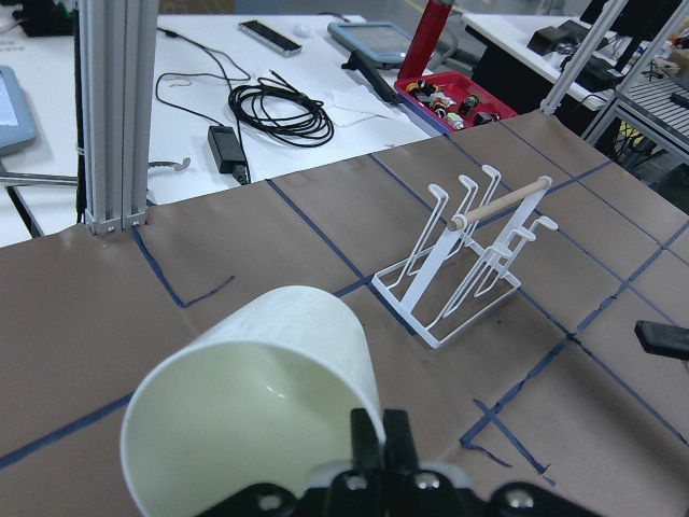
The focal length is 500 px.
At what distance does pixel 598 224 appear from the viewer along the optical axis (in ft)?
3.46

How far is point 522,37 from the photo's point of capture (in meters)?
2.09

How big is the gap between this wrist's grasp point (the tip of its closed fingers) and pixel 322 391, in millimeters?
58

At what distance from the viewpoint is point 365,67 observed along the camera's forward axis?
1324 millimetres

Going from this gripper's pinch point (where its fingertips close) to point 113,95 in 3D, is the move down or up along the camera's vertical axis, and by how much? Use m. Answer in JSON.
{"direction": "up", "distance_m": 0.220}

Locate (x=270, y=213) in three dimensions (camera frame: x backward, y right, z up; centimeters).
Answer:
(-74.5, -11.4, 7.0)

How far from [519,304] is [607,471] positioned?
262mm

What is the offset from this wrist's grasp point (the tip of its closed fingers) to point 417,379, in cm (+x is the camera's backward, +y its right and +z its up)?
(-46.2, 7.5, -9.1)

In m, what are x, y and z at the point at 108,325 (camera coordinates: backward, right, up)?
(-0.538, -0.257, -0.070)

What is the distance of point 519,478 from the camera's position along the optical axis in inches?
22.46

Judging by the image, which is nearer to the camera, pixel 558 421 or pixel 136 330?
pixel 136 330

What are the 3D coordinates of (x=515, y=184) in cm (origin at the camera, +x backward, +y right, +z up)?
(-105.8, 35.6, 16.1)

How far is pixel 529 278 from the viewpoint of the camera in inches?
33.21

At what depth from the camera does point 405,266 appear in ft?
2.49

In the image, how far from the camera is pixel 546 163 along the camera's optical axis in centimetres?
117.9

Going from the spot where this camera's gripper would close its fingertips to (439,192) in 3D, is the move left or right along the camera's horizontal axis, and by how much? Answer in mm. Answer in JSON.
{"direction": "right", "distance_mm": 105}

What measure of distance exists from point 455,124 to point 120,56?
3.089 ft

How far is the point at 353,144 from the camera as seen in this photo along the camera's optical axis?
1.10m

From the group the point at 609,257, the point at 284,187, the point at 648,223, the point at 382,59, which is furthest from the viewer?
the point at 382,59

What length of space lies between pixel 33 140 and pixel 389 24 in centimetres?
119.6

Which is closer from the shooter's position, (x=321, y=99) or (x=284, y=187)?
(x=284, y=187)

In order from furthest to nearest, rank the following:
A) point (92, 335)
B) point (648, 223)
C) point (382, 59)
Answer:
1. point (382, 59)
2. point (648, 223)
3. point (92, 335)

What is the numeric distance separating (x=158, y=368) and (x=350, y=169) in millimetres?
773

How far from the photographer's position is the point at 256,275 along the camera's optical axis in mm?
656

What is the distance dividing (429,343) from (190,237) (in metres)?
0.35

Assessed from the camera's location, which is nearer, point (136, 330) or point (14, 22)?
point (136, 330)

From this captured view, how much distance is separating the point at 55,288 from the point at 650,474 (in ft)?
2.47
